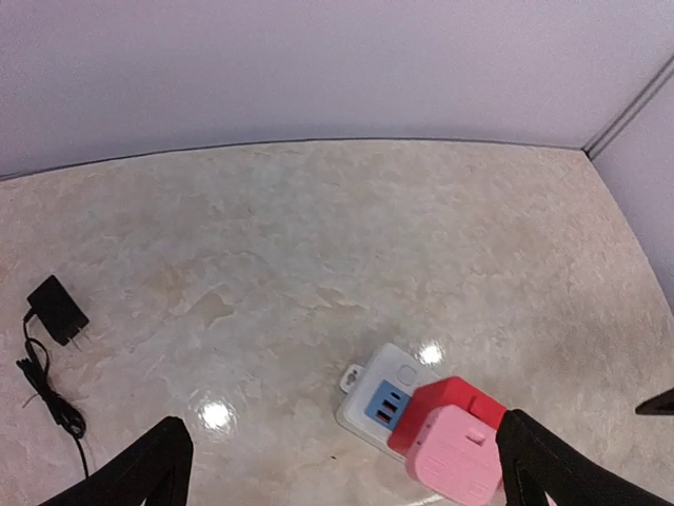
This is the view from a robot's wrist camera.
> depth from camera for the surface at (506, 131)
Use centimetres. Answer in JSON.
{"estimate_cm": 57.3}
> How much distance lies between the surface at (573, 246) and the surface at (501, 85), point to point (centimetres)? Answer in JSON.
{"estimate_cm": 26.6}
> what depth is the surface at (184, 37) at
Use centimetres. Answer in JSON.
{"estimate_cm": 28.5}
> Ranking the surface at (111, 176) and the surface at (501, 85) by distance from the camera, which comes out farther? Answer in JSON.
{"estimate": "surface at (501, 85)"}
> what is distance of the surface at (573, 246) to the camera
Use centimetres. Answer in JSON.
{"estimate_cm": 49.9}
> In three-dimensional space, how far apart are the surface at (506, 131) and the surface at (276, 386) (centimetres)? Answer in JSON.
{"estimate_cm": 54.3}
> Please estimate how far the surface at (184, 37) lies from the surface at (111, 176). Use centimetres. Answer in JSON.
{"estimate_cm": 16.7}
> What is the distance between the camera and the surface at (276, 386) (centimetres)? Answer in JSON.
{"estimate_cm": 29.7}
